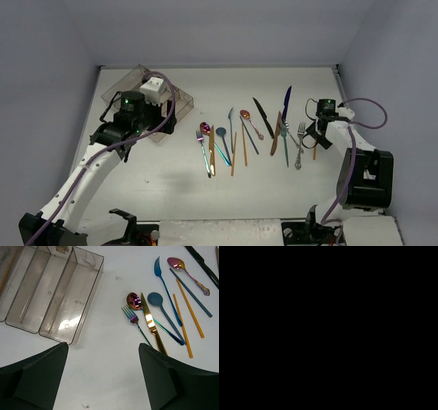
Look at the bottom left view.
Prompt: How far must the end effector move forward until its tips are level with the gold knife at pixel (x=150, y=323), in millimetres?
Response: 167 mm more.

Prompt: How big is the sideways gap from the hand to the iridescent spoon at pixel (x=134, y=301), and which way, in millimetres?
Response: 74 mm to the right, roughly.

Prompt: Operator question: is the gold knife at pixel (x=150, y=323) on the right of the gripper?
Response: Yes.

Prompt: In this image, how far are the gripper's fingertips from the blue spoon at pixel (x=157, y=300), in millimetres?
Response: 280 mm away.

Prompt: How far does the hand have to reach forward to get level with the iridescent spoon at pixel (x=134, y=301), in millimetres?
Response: Around 199 mm to go.

